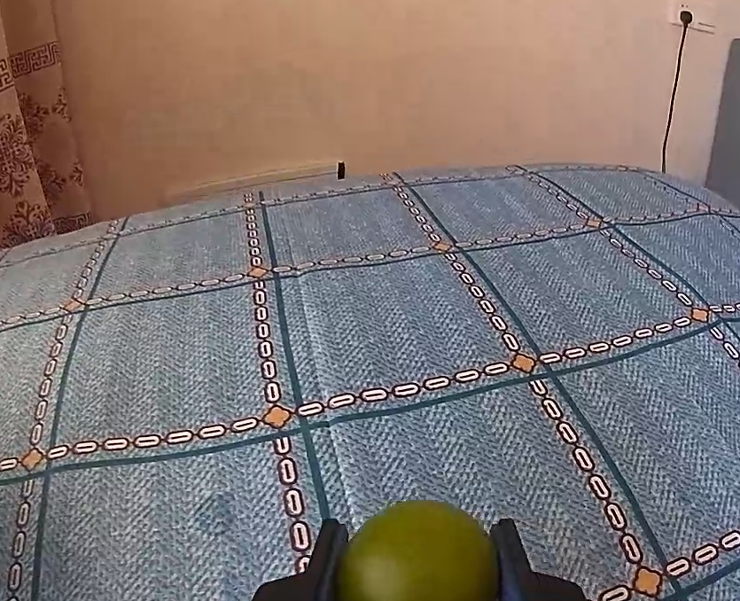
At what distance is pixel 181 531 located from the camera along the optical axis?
199 mm

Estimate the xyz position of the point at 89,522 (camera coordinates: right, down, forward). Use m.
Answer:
(-0.123, 0.089, 0.198)

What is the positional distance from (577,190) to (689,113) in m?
1.249

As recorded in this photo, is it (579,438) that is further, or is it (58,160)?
(58,160)

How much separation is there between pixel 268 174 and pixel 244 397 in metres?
1.051

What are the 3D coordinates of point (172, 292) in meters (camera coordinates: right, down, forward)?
(-0.129, -0.008, 0.342)

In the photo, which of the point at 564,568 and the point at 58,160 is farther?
the point at 58,160

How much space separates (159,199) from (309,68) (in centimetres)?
45.0

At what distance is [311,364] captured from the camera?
0.278 m

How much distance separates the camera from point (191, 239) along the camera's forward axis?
413mm

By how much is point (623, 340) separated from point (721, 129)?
1.507 m

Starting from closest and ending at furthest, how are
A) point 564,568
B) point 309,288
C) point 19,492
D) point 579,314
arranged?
point 564,568 → point 19,492 → point 579,314 → point 309,288

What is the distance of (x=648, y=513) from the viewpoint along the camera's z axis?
19.6 cm

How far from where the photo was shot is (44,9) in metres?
0.857

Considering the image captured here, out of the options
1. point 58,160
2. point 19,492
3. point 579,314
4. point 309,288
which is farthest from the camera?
point 58,160

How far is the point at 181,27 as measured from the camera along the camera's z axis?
3.327 feet

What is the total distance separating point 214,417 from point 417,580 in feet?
0.600

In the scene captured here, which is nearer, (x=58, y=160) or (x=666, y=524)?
(x=666, y=524)

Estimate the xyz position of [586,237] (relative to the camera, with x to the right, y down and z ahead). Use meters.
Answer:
(0.161, -0.052, 0.389)

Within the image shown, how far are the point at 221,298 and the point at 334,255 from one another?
8.6 cm

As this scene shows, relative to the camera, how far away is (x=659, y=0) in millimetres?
1157

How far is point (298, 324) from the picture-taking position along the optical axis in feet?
1.005

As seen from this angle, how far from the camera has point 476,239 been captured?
1.290 ft
